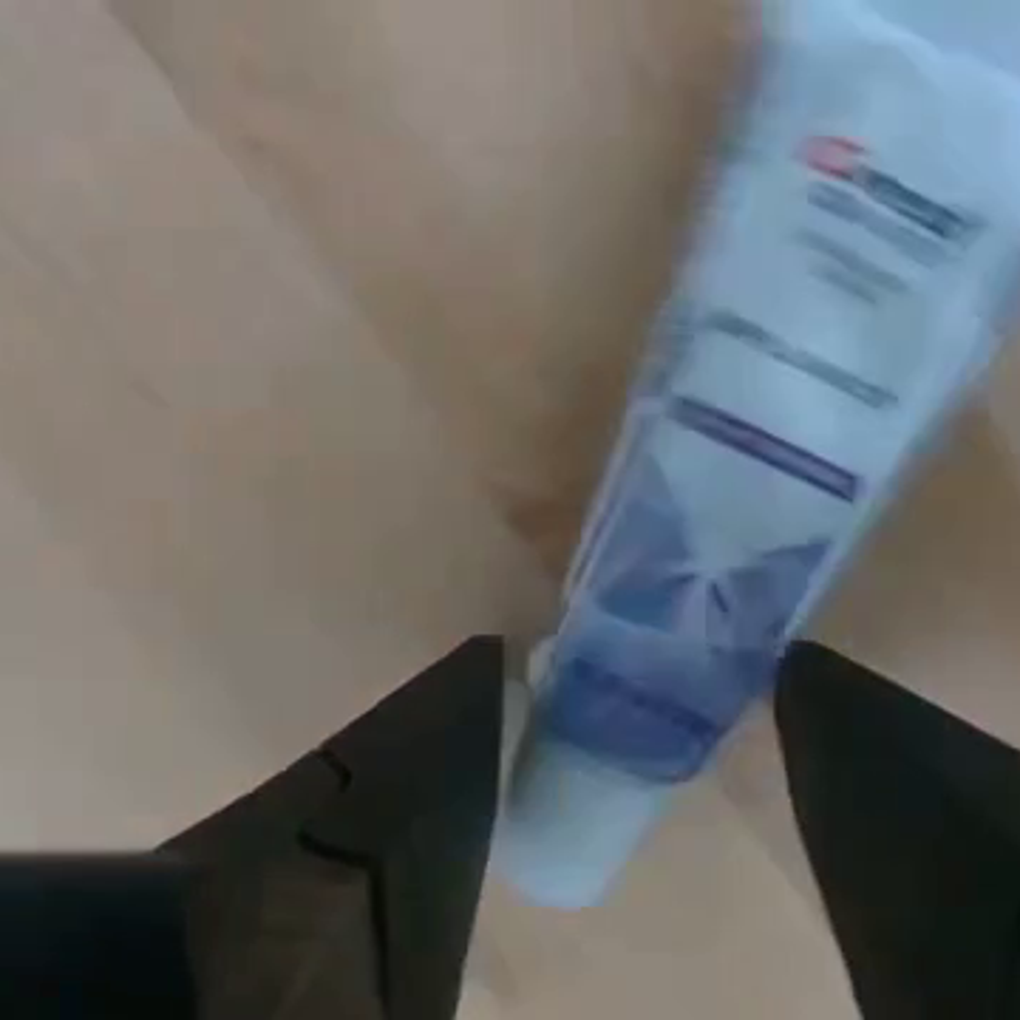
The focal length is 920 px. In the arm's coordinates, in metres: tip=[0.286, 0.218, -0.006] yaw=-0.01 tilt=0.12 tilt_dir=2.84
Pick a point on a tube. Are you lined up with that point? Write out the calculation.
Tube: at (808, 426)
Going straight down, the gripper lands at: (662, 672)
Gap right in the image ≈ 0.013 m
Gap up in the image ≈ 0.033 m
Image right, in the arm's axes = (cos(yaw), sin(yaw)) = (cos(-0.01), sin(-0.01)) = (1.000, -0.010)
Image up, in the arm's axes = (-sin(yaw), cos(yaw)) = (0.010, 1.000)
Move = gap right × image right + gap up × image up = 0.013 × (1.000, -0.010) + 0.033 × (0.010, 1.000) = (0.013, 0.033) m
Goal = tip + move = (0.286, 0.218) + (0.013, 0.033) = (0.299, 0.251) m
Length of the move = √(0.013² + 0.033²) = 0.035 m
Lined up (within 0.02 m)? 0.035 ≥ 0.02, so no
